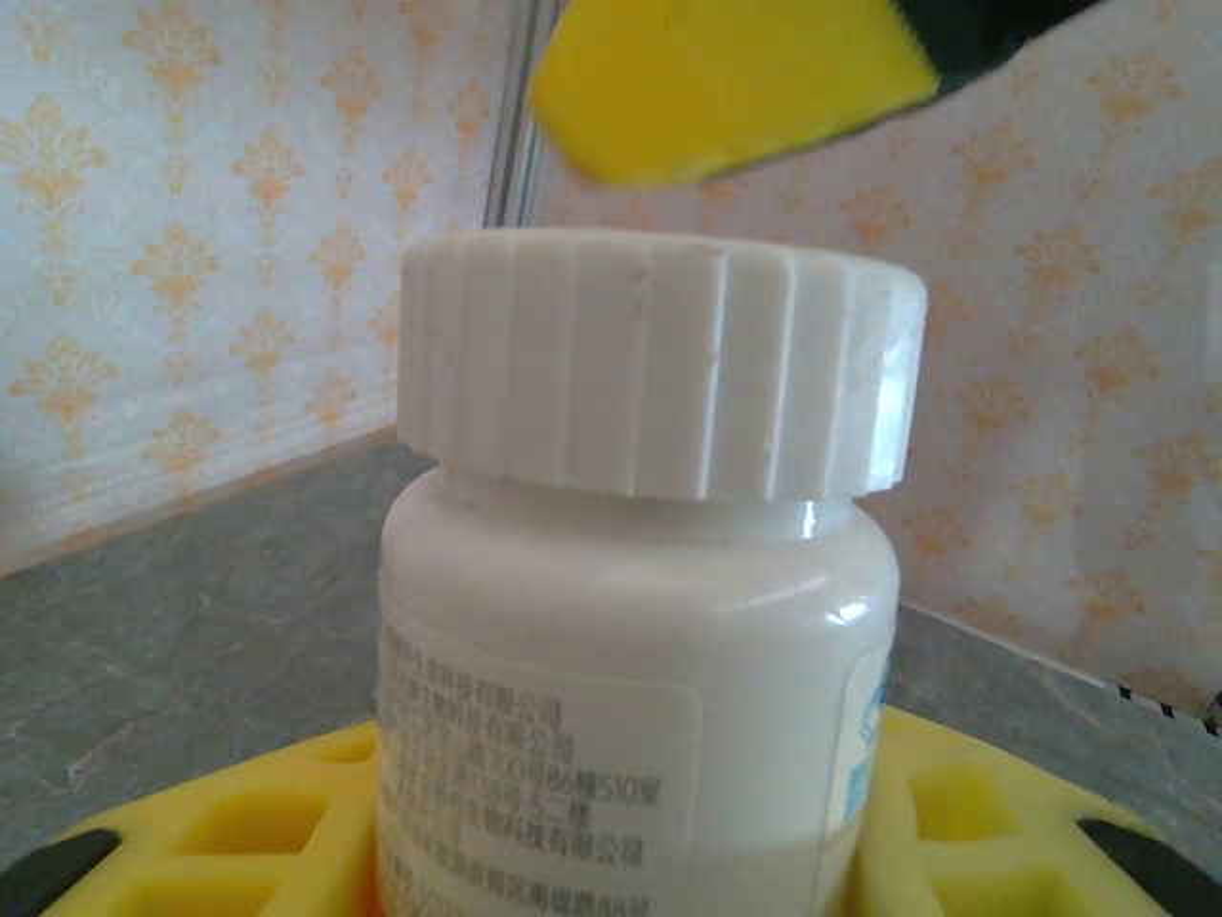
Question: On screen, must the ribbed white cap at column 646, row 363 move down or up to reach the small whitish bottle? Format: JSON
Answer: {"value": "down"}

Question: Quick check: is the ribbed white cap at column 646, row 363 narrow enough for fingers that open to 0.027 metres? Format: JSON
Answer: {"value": true}

